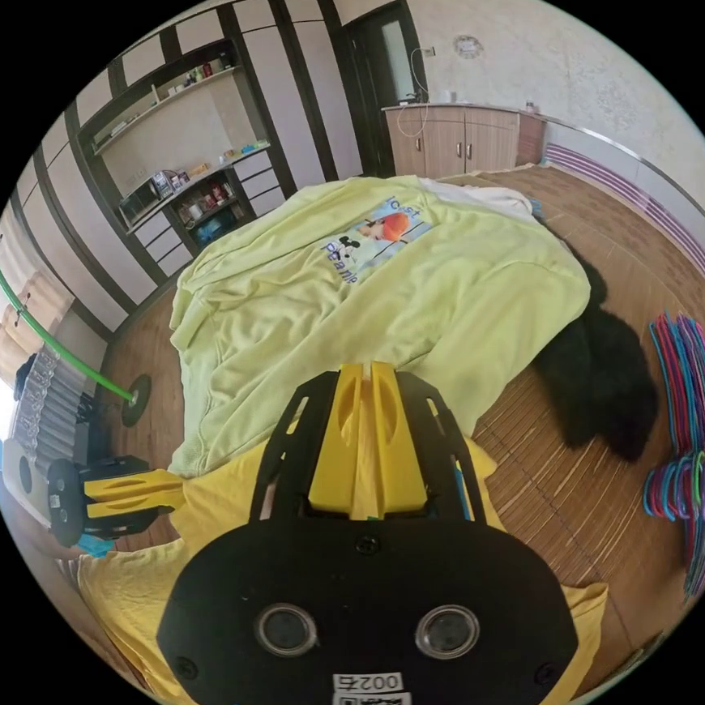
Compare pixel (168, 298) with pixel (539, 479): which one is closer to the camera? It's pixel (539, 479).
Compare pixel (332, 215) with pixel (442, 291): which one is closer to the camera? It's pixel (442, 291).
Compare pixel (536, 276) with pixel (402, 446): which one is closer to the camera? It's pixel (402, 446).
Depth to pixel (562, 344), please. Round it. Estimated at 0.20 metres.
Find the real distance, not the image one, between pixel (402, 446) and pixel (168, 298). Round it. My estimate is 3.42 metres.
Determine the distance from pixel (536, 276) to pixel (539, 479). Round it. About 0.24 metres apart.
